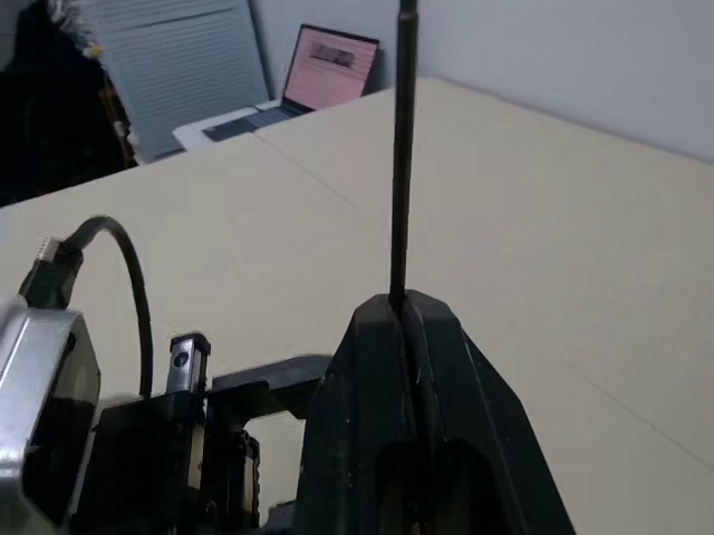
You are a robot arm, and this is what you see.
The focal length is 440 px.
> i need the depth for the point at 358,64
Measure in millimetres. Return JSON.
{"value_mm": 1007}
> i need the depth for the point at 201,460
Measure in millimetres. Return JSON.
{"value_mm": 131}
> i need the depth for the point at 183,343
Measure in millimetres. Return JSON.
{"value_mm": 155}
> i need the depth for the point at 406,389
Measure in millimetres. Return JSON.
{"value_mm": 65}
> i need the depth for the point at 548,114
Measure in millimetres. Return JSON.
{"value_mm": 716}
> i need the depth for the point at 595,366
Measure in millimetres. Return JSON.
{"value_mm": 326}
